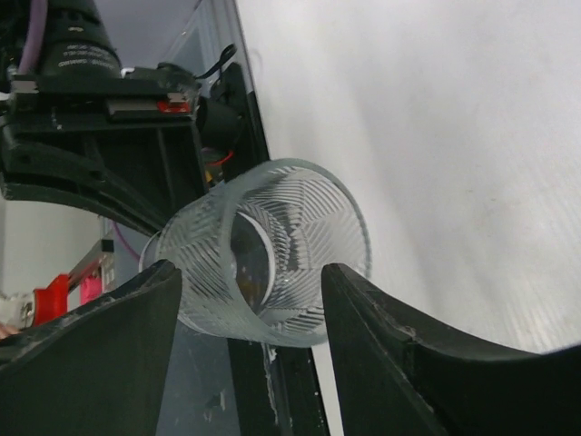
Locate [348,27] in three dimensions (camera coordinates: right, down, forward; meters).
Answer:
(0.059, -0.199, 0.413)

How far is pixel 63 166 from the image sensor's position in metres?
0.18

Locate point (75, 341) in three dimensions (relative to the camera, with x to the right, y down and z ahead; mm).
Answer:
(-39, 22, 67)

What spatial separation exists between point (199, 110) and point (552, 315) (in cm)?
40.2

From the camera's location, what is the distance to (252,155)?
1.612ft

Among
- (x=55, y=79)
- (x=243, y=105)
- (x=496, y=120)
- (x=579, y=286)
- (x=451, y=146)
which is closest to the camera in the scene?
(x=55, y=79)

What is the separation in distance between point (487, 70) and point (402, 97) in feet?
0.23

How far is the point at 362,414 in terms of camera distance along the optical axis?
0.10 meters

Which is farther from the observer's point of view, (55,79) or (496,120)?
(496,120)

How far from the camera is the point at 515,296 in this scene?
0.28 metres

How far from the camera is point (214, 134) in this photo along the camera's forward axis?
0.48 metres

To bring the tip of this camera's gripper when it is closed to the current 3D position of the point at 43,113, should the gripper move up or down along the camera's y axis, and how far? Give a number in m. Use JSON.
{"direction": "up", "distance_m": 0.068}

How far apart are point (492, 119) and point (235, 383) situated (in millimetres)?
391

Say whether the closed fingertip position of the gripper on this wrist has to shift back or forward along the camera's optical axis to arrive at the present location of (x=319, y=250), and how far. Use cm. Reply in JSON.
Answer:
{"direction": "forward", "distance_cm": 3.5}

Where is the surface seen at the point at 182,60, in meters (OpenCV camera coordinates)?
(-0.193, -0.282, 0.683)

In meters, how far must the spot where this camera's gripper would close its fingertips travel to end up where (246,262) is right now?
0.04

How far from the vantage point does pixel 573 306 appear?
0.25m

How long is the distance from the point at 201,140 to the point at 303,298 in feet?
1.15

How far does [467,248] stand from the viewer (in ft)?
0.99

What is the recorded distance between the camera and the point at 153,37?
2.315ft

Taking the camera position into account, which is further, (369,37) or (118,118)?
(369,37)

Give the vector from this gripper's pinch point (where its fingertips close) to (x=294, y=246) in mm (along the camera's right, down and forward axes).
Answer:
(17, -4, 38)

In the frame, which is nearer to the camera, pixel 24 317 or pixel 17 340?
pixel 17 340

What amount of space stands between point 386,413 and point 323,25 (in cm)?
44.2

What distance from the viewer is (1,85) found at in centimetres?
23.0

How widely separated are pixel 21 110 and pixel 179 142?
0.267ft

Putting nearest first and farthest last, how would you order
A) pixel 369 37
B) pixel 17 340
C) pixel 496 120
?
pixel 17 340 → pixel 496 120 → pixel 369 37
